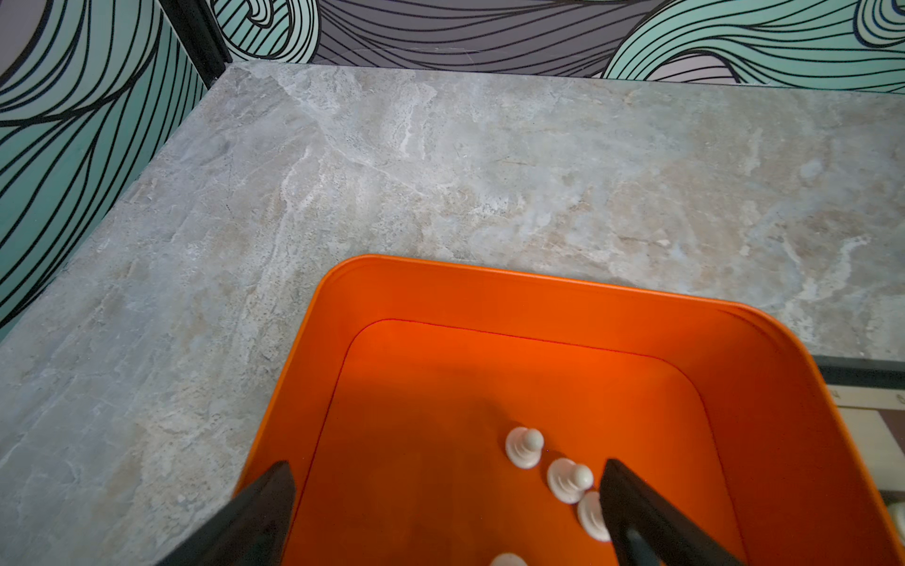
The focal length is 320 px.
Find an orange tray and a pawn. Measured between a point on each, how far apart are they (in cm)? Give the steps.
Orange tray: pixel (435, 354), depth ≈ 16.8 cm
Pawn: pixel (523, 439), depth ≈ 14.0 cm
Offset in the image plane ≈ 5.0 cm
Depth offset = 16.8 - 14.0 = 2.8 cm
Total distance = √(offset in the image plane² + depth offset²) = √(5.0² + 2.8²) = 5.7 cm
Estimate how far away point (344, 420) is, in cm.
15.1
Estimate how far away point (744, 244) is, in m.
0.219
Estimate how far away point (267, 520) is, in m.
0.080
